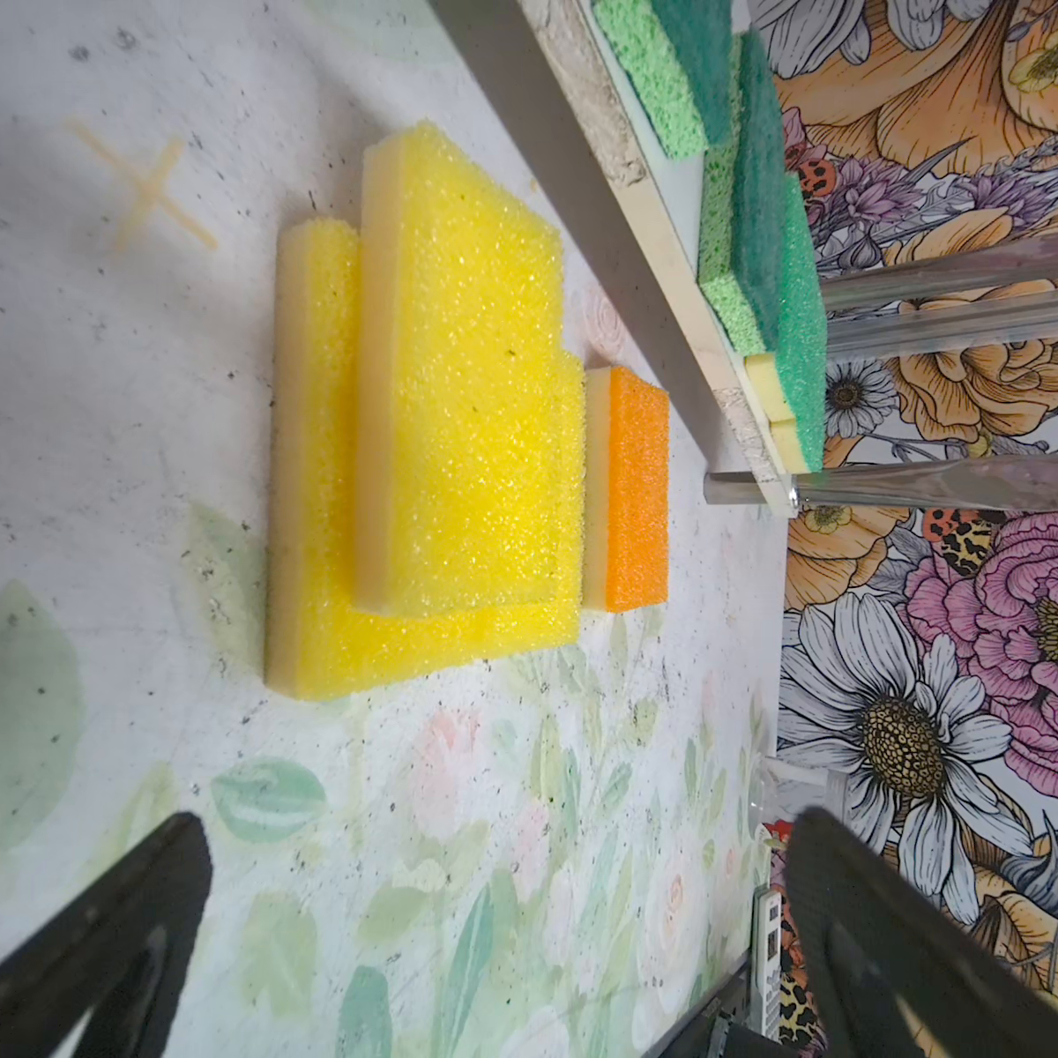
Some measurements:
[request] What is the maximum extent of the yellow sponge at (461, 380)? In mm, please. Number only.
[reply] 112
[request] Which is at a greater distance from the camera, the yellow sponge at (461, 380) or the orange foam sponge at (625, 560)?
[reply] orange foam sponge
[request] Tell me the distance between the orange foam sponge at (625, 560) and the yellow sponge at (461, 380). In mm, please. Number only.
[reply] 170
